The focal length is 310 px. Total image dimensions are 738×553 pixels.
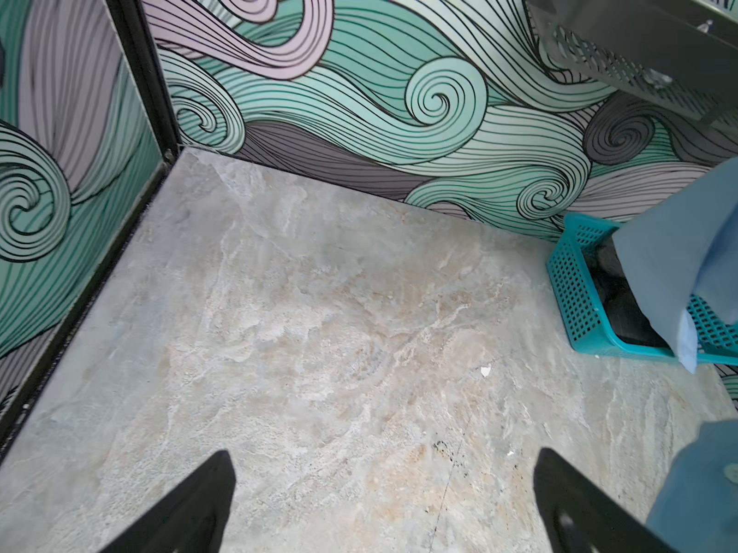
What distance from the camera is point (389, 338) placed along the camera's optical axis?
48.0 centimetres

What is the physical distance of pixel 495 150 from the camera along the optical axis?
0.56 m

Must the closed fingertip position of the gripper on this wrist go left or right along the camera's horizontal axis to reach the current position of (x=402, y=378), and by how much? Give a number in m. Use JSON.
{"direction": "right", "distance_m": 0.047}

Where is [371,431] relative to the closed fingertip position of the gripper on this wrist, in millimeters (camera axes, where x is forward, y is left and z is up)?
(314, -1, -139)

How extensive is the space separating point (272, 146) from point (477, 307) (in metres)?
0.47

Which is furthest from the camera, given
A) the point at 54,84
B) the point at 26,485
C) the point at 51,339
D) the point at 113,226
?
the point at 113,226

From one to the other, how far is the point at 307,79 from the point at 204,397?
1.494ft

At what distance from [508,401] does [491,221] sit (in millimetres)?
373

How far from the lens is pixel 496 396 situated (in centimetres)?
47.1

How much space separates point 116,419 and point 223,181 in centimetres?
36.5

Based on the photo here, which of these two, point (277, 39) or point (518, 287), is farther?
point (518, 287)

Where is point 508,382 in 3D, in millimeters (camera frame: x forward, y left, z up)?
(487, -227, -161)

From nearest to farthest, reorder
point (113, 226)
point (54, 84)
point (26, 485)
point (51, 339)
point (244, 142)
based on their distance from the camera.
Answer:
point (26, 485), point (54, 84), point (51, 339), point (113, 226), point (244, 142)

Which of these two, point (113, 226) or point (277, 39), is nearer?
point (277, 39)

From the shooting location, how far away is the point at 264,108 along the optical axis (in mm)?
543

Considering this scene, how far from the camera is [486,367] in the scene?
0.49 meters

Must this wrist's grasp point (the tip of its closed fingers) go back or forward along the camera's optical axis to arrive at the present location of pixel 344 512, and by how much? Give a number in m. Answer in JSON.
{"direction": "forward", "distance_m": 0.264}

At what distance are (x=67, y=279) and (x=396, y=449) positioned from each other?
0.49m

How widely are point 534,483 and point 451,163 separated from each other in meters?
0.57

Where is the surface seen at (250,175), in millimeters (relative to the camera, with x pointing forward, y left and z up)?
(578, 213, 171)

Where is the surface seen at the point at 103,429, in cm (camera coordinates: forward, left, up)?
(35.0, 28.9, -15.7)

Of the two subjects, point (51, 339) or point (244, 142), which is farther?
point (244, 142)

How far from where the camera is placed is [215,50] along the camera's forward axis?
19.01 inches

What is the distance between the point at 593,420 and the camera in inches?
19.25

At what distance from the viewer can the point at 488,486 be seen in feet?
1.32

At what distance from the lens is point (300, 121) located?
1.817ft

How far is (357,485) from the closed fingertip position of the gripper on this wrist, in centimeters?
33.6
